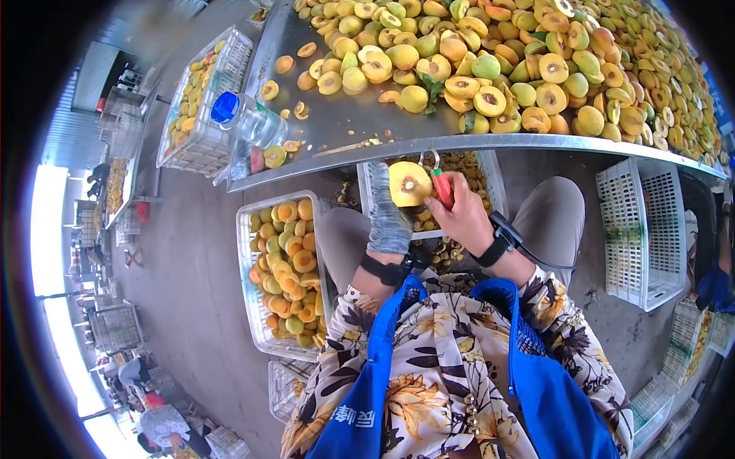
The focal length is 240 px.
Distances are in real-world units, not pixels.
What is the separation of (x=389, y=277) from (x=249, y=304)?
63.6 centimetres

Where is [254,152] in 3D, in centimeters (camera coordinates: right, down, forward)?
(-31.8, -19.9, 46.0)

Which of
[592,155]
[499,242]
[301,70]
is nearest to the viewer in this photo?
[499,242]

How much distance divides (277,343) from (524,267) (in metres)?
0.829

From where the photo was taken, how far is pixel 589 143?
312 millimetres

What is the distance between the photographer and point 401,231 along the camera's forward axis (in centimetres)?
34.0

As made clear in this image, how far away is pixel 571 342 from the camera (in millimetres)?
216

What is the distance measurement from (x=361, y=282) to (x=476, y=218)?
7.34 inches

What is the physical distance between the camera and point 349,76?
16.46 inches

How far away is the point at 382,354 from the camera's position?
213mm

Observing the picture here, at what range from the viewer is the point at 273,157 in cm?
47.8

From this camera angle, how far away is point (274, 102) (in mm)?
533

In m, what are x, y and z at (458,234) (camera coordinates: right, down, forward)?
(0.092, -0.004, 0.305)

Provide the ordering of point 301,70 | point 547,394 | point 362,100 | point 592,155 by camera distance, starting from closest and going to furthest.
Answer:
point 547,394 < point 362,100 < point 301,70 < point 592,155

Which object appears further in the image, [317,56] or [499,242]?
[317,56]

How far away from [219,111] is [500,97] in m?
0.519

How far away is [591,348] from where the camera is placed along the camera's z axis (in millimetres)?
189

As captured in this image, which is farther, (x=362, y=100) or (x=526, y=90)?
(x=362, y=100)

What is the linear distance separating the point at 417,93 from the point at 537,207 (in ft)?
1.084

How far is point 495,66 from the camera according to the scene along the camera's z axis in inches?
13.08

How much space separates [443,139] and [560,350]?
37.4cm

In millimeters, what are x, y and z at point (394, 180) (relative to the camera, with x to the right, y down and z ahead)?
(7, -86, 346)
